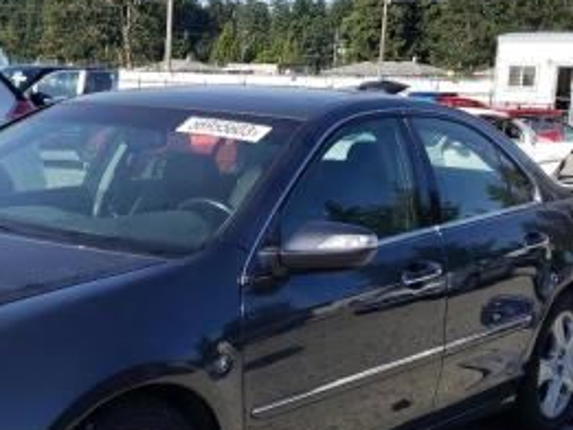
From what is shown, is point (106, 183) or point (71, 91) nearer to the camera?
point (106, 183)

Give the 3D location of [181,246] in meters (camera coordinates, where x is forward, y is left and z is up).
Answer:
(3.52, 0.32, -0.10)

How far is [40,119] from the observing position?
4.53 meters

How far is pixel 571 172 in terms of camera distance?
91.2 feet

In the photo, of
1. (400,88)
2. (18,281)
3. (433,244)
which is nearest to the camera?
(18,281)

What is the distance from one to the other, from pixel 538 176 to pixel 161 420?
9.95 ft

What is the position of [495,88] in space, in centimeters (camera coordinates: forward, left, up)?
(5197, -885, 535)

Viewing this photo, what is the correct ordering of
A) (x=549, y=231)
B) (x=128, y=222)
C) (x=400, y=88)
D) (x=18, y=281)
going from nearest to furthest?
(x=18, y=281)
(x=128, y=222)
(x=549, y=231)
(x=400, y=88)

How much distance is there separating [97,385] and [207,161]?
4.06ft

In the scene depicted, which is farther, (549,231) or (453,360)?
(549,231)

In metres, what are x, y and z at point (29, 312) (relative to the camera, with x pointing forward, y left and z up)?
(2.93, 0.67, -0.25)

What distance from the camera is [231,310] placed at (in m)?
3.41

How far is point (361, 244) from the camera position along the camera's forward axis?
360 centimetres

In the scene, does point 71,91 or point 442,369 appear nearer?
point 442,369

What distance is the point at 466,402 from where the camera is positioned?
189 inches

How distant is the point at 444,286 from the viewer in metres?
4.48

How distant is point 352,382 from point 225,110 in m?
1.10

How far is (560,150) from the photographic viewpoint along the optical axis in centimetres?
2272

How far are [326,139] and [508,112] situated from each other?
25458 mm

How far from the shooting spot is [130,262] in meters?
3.39

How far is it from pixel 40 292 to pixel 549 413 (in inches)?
127

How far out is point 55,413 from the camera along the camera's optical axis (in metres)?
2.78

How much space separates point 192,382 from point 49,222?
89cm
